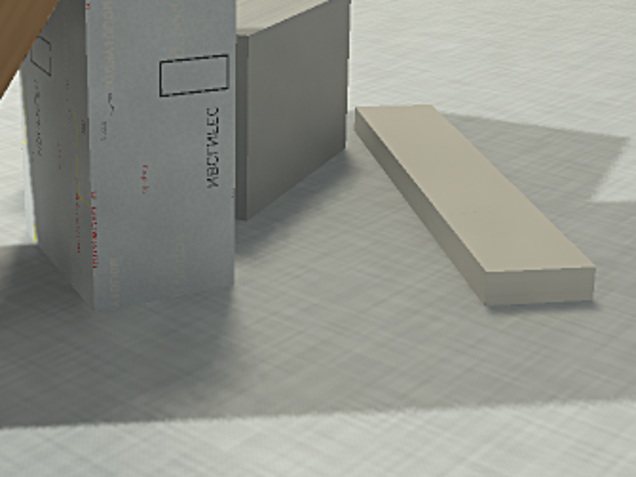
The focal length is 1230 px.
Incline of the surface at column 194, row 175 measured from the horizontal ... 90°
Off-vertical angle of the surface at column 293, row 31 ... 0°
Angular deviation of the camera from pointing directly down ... 68°
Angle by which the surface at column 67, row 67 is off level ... 90°
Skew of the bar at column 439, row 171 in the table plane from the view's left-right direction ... 79°
